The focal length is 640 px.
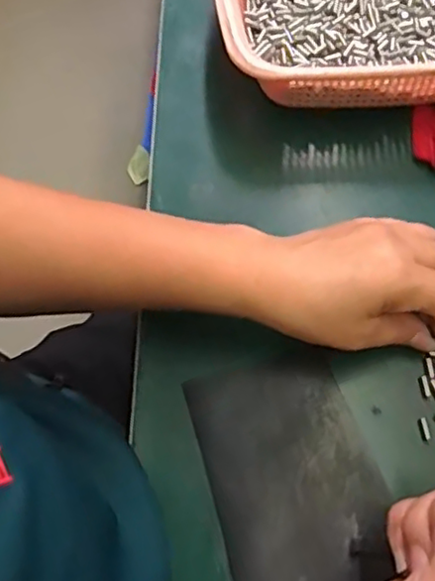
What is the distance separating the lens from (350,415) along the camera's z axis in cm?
40.5

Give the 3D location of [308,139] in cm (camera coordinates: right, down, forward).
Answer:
(7.3, -12.1, 49.4)

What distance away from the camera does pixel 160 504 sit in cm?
40.5

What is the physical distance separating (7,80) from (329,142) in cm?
116.0

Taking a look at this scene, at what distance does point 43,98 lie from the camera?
56.48 inches

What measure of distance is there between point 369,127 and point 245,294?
0.21 m

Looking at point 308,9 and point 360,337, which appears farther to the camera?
point 308,9

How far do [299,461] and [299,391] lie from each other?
4.1 cm

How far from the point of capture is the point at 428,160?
45.1 cm

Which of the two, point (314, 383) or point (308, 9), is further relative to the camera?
point (308, 9)

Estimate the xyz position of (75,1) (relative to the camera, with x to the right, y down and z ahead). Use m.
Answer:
(-0.336, -0.689, 1.489)

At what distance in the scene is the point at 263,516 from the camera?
395 mm

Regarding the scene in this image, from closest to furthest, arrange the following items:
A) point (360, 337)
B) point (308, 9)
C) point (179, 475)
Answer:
1. point (360, 337)
2. point (179, 475)
3. point (308, 9)

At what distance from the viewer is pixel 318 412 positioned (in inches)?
16.05

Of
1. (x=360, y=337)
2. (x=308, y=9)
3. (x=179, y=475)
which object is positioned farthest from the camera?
(x=308, y=9)

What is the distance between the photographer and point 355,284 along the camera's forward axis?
349 millimetres

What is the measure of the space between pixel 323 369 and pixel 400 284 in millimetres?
96

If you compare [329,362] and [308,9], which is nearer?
[329,362]

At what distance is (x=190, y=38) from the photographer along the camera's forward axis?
0.52m

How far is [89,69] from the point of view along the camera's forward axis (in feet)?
4.67

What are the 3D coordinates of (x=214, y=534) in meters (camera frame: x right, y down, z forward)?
(0.001, 0.138, 0.399)

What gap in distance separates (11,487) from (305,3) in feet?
1.29

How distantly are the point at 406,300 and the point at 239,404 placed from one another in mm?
128
